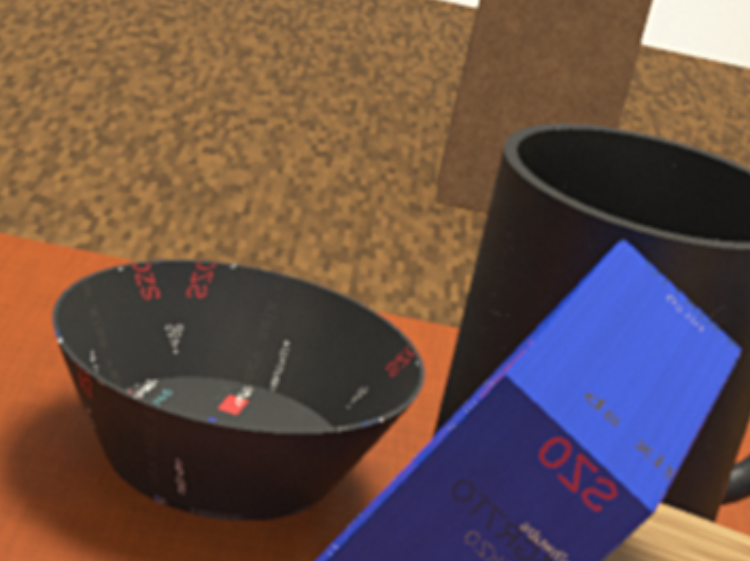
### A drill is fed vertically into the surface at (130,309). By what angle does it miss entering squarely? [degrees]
64

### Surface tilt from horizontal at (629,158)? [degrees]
90

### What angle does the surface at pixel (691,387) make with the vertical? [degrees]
64

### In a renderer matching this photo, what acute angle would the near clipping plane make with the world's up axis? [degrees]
22

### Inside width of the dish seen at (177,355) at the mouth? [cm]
9.8

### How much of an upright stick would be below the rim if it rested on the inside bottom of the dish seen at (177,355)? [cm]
3.0

